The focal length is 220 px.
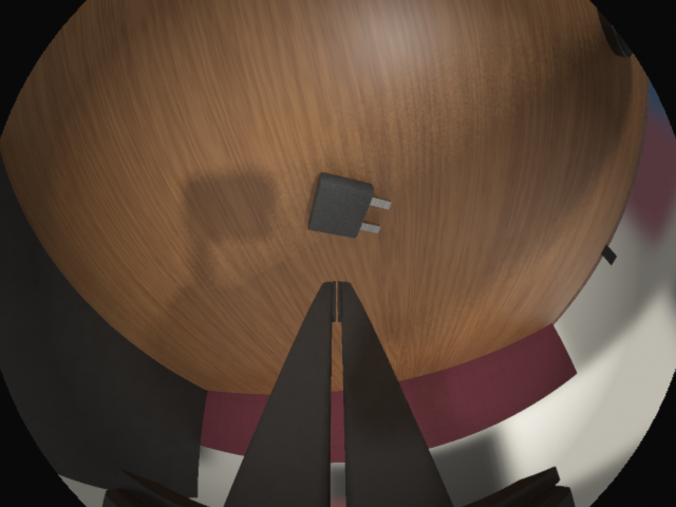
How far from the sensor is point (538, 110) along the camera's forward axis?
106 millimetres

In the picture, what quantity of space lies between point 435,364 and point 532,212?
396 millimetres

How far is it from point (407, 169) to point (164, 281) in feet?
0.92

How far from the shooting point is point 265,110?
0.377 ft

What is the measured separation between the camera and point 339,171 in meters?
0.15

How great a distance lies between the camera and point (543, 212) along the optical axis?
0.18 meters

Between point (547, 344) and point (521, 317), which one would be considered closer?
point (521, 317)

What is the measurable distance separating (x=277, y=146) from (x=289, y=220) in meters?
0.06

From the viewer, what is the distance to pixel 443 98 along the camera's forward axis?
11.3 centimetres

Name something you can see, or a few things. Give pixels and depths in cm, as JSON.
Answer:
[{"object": "plug", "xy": [343, 206], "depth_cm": 14.8}]

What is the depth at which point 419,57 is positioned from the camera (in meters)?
0.10

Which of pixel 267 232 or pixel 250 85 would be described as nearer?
pixel 250 85

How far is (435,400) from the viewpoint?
42.6 cm

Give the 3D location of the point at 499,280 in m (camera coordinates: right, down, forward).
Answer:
(0.219, 0.037, 0.246)

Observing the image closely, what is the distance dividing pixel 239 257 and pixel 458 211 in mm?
202

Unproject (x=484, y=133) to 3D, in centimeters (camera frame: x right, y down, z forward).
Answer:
(11.2, -9.2, 12.7)

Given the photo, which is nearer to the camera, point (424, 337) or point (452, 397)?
point (424, 337)

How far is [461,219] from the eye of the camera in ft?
0.59
